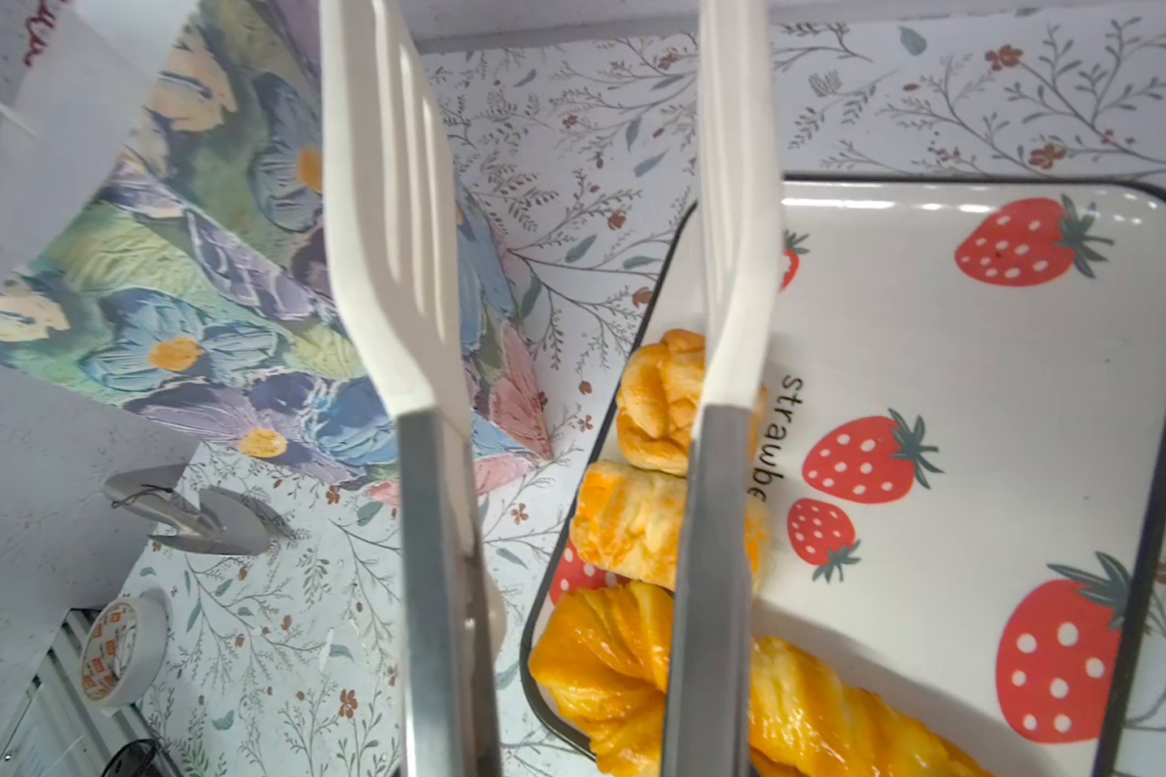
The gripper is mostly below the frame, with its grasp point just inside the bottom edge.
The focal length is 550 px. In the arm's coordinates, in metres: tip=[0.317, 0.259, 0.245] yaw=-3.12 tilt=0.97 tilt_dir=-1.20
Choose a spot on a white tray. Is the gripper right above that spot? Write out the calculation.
White tray: pixel (1046, 375)
Going straight down, the gripper lands at: (572, 759)
Error right in the picture ≈ 0.156 m
Error up in the picture ≈ 0.148 m
Picture right, in the arm's axes = (cos(yaw), sin(yaw)) = (cos(-3.12), sin(-3.12)) = (-1.000, -0.022)
Picture up, in the arm's axes = (-sin(yaw), cos(yaw)) = (0.022, -1.000)
Move = error right × picture right + error up × picture up = 0.156 × (-1.000, -0.022) + 0.148 × (0.022, -1.000) = (-0.153, -0.151) m
Target = tip + move = (0.317, 0.259) + (-0.153, -0.151) = (0.164, 0.108) m
Length of the move = √((-0.153)² + (-0.151)²) = 0.215 m
Lined up (within 0.02 m)? 0.215 ≥ 0.02, so no
